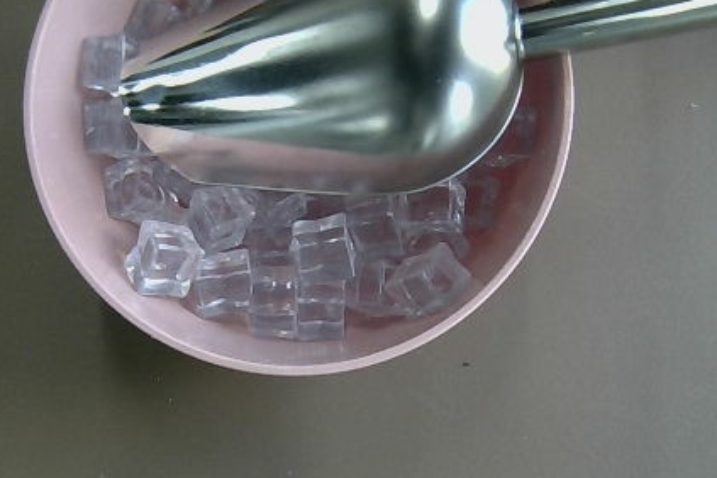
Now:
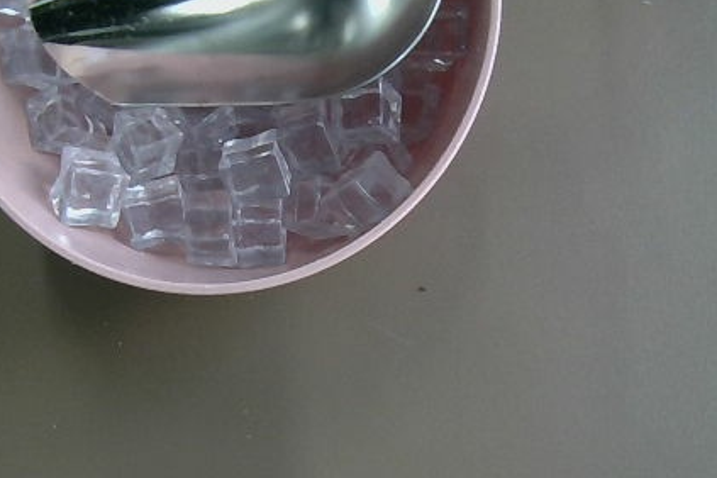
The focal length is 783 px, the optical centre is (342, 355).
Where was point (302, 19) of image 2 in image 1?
[384, 121]
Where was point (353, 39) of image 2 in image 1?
[432, 145]
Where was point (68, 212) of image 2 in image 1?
[145, 283]
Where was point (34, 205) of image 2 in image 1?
[113, 275]
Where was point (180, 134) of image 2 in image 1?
[253, 213]
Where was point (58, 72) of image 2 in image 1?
[138, 145]
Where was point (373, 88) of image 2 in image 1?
[442, 184]
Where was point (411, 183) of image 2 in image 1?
[471, 274]
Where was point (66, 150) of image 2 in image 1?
[145, 223]
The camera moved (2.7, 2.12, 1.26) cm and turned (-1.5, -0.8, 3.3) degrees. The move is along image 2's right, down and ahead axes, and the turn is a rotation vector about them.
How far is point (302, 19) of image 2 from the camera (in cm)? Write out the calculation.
Match in image 1: (384, 121)
Lens distortion: small
Without the rotation = (384, 121) rotated by (1.5, 0.8, -3.3) degrees = (381, 96)
Disparity in x = 381 - 302 = 79 px
Pixels from centre = 381 - 342 = 39 px
Depth = (focal length · move right - pixels from centre · move ahead) / disparity = (783 · 2.7 - 39 · 1.26) / 79 = (2114.1 - 49.14) / 79 = 2064.96 / 79 = 26.1 cm
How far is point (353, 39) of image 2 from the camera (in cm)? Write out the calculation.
Match in image 1: (432, 145)
Lens distortion: small
Without the rotation = (432, 145) rotated by (1.5, 0.8, -3.3) degrees = (431, 117)
Disparity in x = 431 - 353 = 78 px
Pixels from centre = 431 - 342 = 89 px
Depth = (focal length · move right - pixels from centre · move ahead) / disparity = (783 · 2.7 - 89 · 1.26) / 78 = (2114.1 - 112.14) / 78 = 2001.96 / 78 = 25.7 cm
